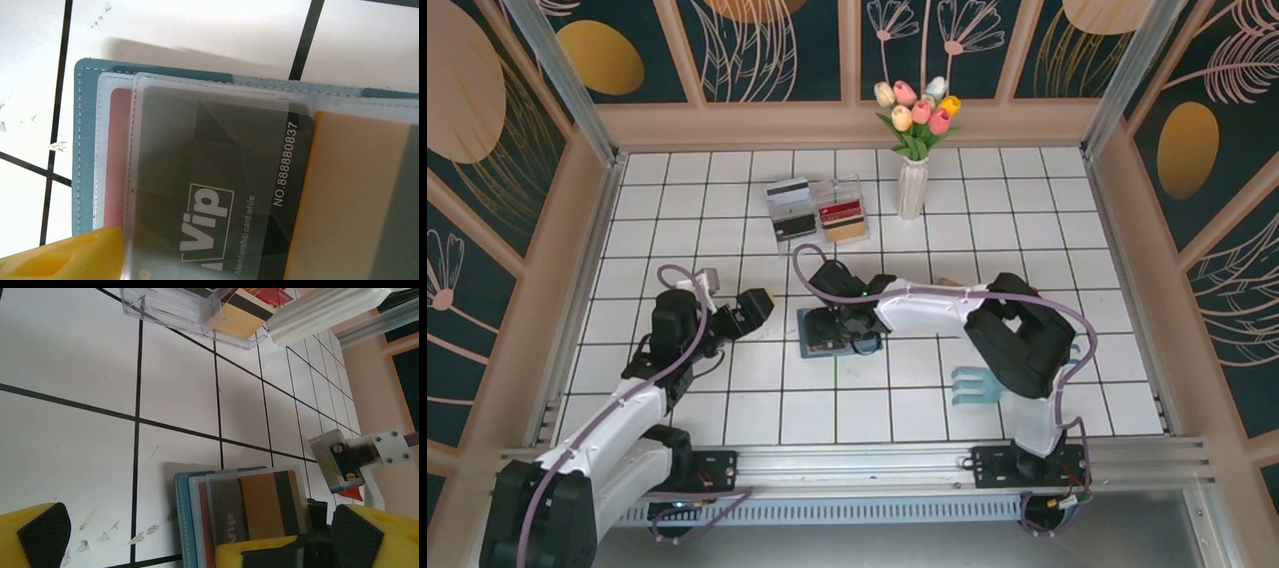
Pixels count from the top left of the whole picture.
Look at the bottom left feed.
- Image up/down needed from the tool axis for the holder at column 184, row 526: down
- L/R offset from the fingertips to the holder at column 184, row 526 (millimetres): 10 to the left
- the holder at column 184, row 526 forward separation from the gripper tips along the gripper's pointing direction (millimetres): 69
